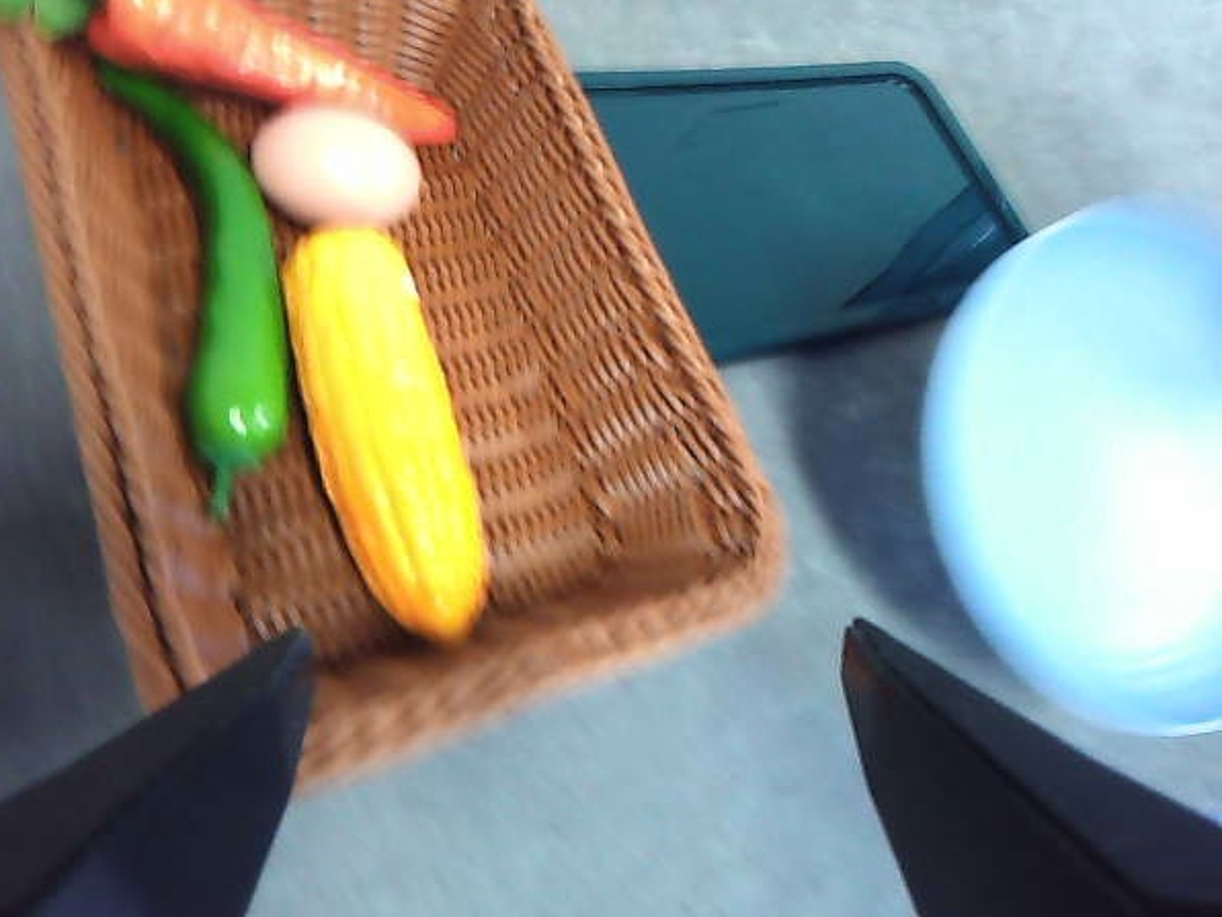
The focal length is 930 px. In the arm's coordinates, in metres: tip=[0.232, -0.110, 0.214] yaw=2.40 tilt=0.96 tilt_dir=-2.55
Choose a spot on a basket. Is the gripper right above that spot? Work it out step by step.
Basket: pixel (628, 466)
Going straight down, the gripper lands at: (386, 860)
Offset right in the image ≈ 0.070 m
Offset up in the image ≈ 0.129 m
Image right, in the arm's axes = (cos(yaw), sin(yaw)) = (cos(2.40), sin(2.40)) = (-0.737, 0.675)
Image up, in the arm's axes = (-sin(yaw), cos(yaw)) = (-0.675, -0.737)
Move = offset right · image right + offset up · image up = 0.070 · (-0.737, 0.675) + 0.129 · (-0.675, -0.737) = (-0.139, -0.048) m
Goal = tip + move = (0.232, -0.110) + (-0.139, -0.048) = (0.093, -0.158) m
Length of the move = √((-0.139)² + (-0.048)²) = 0.147 m
Lined up (within 0.02 m)? 0.147 ≥ 0.02, so no
